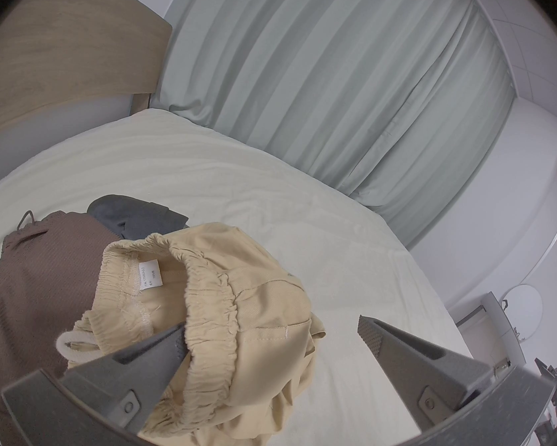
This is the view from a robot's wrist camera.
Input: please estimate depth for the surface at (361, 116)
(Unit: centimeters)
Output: 96.9 cm.
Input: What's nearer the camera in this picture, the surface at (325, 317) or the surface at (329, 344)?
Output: The surface at (329, 344).
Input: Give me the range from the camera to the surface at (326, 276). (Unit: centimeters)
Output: 38.3 cm.
